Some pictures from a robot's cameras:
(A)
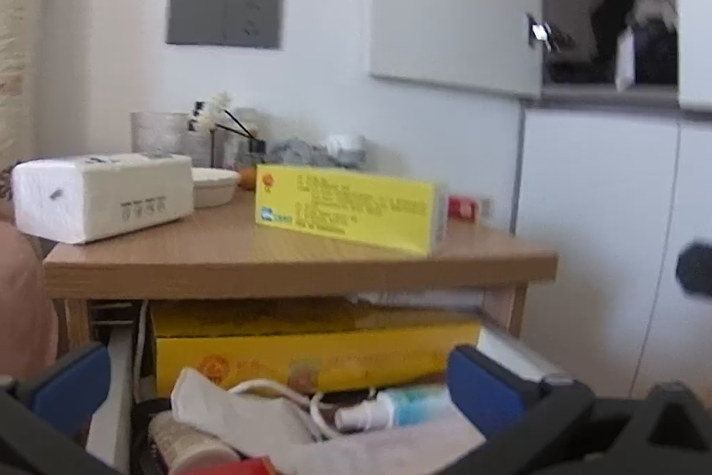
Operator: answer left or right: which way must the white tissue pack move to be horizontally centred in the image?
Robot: right
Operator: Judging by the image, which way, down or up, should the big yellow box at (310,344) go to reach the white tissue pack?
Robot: up
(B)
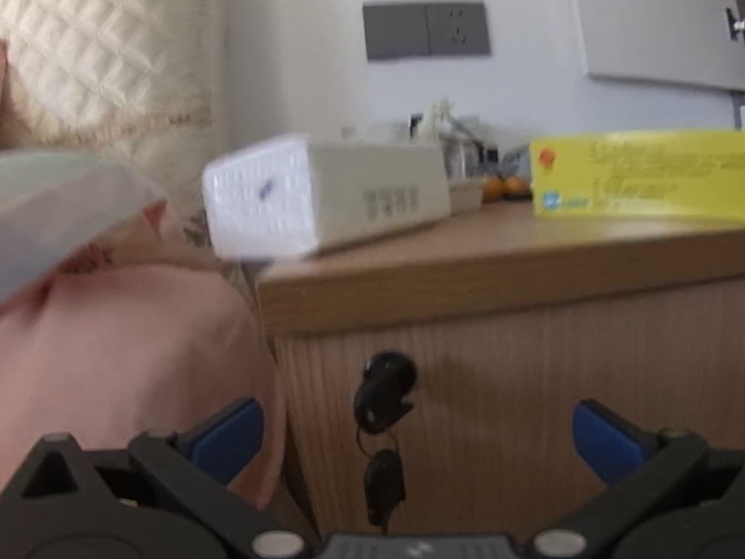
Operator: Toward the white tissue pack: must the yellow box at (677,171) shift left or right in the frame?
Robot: left
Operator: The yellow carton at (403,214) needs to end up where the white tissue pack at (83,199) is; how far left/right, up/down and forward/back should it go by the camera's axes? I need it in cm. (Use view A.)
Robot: left: 23.0cm, up: 1.0cm and back: 3.4cm
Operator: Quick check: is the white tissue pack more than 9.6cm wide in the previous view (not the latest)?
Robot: nope
